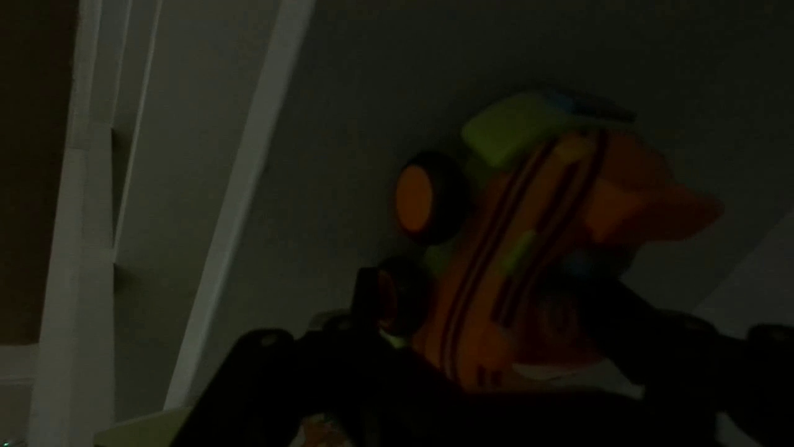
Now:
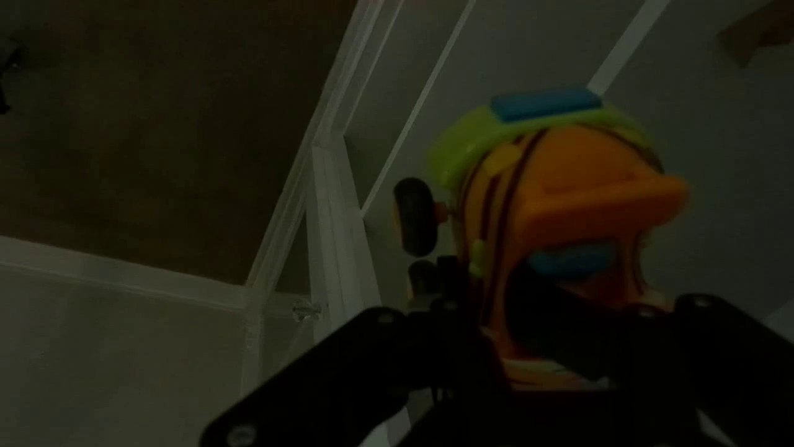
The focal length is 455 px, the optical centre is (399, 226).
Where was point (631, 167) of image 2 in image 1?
moved
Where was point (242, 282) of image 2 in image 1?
[33, 340]
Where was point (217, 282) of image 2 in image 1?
out of view
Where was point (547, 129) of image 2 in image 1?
moved
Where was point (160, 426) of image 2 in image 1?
out of view
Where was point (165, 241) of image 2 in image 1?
out of view
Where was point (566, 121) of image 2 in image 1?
moved
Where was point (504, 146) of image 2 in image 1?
moved
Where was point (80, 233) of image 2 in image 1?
out of view
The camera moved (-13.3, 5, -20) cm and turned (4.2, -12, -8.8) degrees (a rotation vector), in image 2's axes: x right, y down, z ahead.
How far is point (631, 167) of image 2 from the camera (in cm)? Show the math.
Match in image 1: it moved, so can't triangulate
Depth by eye ≈ 12.9 cm
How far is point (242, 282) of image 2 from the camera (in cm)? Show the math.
Match in image 1: (33, 340)
Lens distortion: small
With the camera's turn undone = (33, 340) rotated by (-4.2, 12, 8.8) degrees = (151, 314)
Shift in x = 151 − 242 = -91 px
Pixels from centre = 151 − 399 = -248 px
Depth = (focal length × move right − pixels from centre × move ahead) ÷ shift = (455 × (-13.3) − (-248) × (-20)) ÷ (-91) = (-6051.5 − 4960) ÷ (-91) = -11011.5 ÷ (-91) = 121.0 cm
